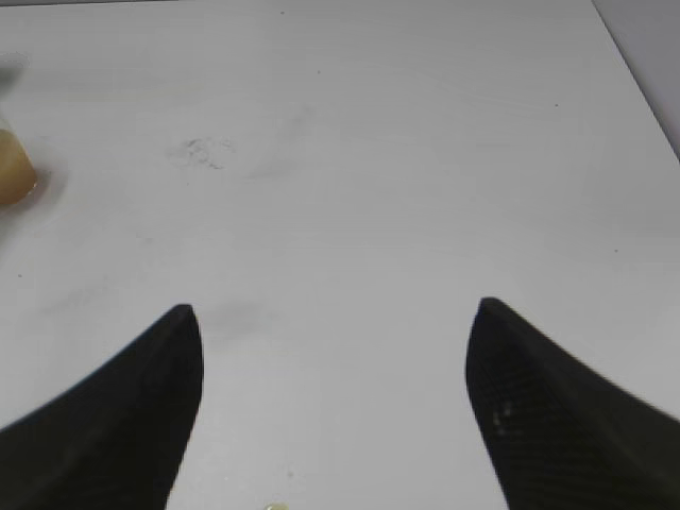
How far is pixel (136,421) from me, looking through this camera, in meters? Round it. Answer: The depth is 0.08 m.
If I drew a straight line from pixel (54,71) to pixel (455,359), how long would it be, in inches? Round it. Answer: Close to 20 in.
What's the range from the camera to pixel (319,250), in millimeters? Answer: That's 407 mm.
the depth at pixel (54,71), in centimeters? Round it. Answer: About 56 cm.
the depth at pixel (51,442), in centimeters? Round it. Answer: About 7 cm from the camera.
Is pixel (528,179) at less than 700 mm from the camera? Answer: yes
